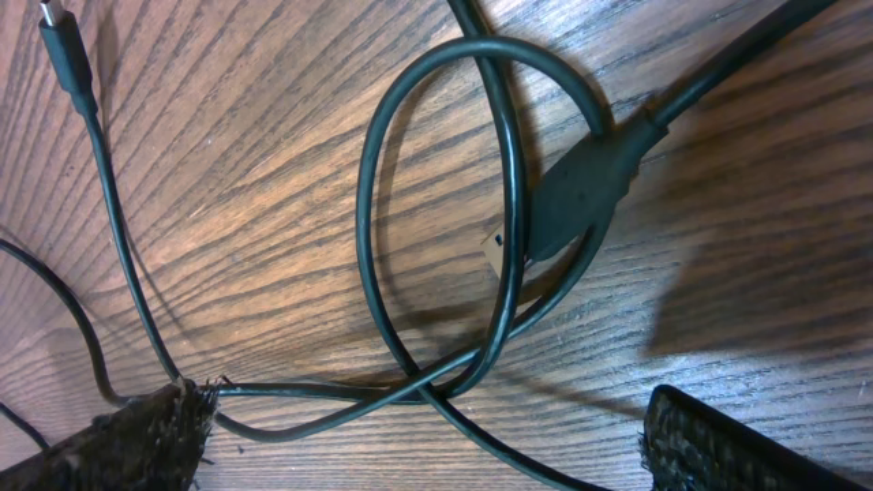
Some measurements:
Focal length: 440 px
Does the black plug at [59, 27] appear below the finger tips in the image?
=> No.
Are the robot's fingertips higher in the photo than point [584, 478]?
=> Yes.
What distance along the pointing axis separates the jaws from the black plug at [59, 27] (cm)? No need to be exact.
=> ~8 centimeters.
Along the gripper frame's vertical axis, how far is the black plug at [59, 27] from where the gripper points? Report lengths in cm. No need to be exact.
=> Up by 8 centimeters.
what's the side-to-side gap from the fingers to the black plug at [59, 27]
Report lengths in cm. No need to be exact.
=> Left by 12 centimeters.
